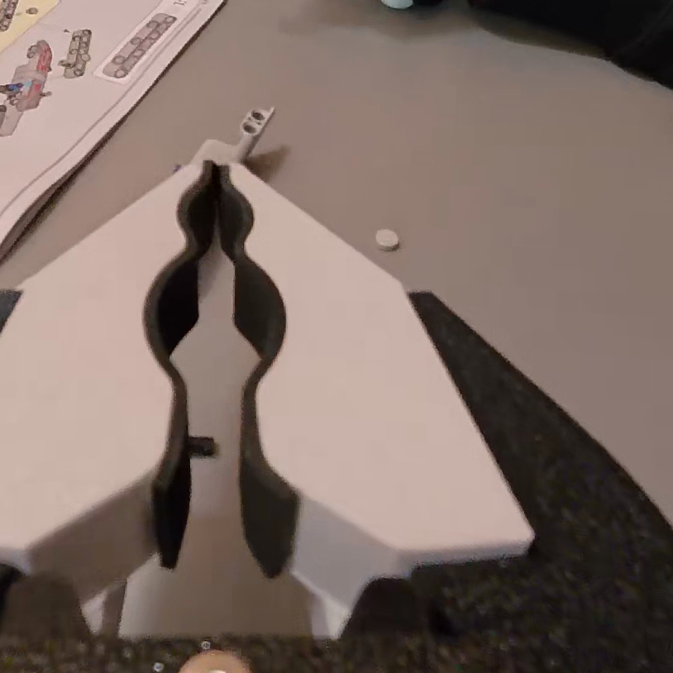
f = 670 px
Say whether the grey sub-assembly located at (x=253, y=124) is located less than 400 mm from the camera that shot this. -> Yes.
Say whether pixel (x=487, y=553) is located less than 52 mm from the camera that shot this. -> No.
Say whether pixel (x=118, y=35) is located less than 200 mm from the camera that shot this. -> No.
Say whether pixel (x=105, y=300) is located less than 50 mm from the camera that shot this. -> No.
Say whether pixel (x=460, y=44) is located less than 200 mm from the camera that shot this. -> No.
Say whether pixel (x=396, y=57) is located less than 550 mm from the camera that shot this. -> Yes.
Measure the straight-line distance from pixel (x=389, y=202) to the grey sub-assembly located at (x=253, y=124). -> 59 mm.
